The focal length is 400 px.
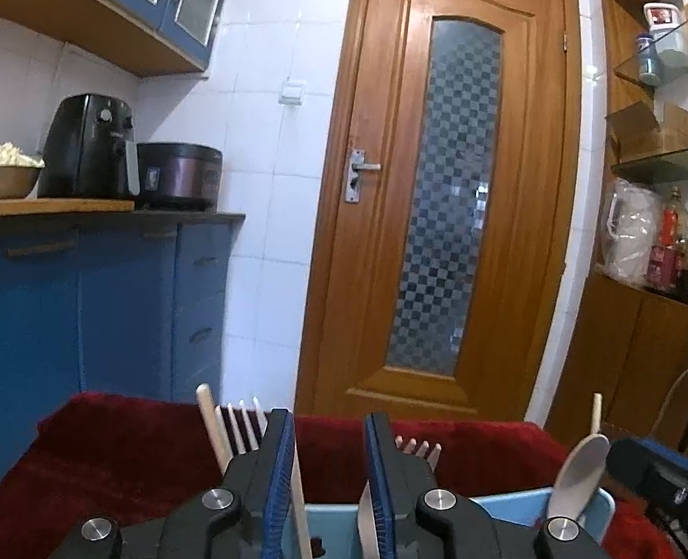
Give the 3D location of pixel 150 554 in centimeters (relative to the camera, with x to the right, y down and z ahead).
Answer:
(-3.8, 5.3, 5.8)

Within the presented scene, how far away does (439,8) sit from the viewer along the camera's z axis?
1.194 metres

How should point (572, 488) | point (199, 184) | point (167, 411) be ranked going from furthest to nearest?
point (199, 184), point (167, 411), point (572, 488)

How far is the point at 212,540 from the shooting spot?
0.063 metres

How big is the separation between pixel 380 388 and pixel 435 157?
821 millimetres

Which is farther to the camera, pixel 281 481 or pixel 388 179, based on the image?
pixel 388 179

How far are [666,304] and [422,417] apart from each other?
92.3cm

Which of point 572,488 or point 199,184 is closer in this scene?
point 572,488

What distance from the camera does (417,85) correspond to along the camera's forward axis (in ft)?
4.097

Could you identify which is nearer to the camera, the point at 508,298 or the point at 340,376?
the point at 508,298

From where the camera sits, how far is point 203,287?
3.903 ft

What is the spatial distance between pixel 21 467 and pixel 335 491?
0.272 metres

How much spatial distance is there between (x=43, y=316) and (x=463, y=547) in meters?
0.694

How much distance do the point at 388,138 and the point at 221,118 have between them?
1.936ft

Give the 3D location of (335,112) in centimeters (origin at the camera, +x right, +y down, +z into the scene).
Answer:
(-2.5, -56.6, 128.3)

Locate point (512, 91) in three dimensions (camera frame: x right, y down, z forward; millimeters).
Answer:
(581, -664, 1210)

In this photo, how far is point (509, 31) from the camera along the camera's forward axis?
1.175 m

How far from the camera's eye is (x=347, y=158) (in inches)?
51.27

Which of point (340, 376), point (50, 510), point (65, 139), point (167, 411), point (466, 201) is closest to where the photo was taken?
point (50, 510)

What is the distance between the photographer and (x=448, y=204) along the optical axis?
4.263 feet

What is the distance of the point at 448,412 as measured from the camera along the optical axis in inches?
53.62

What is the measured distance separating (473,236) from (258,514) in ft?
4.353

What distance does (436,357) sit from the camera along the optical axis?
4.495 ft
